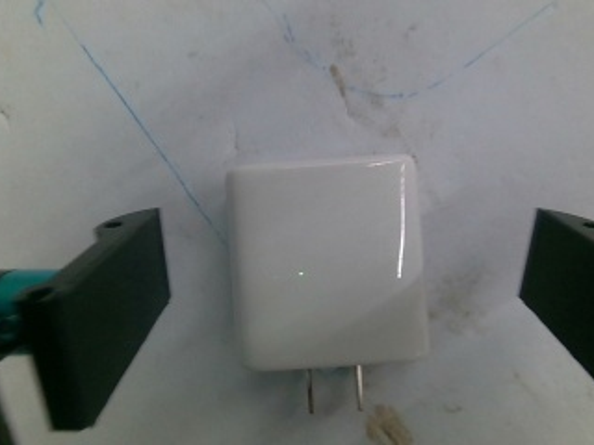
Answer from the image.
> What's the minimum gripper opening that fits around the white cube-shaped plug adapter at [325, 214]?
4.5 centimeters
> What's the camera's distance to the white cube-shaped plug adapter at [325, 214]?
9.4 centimeters
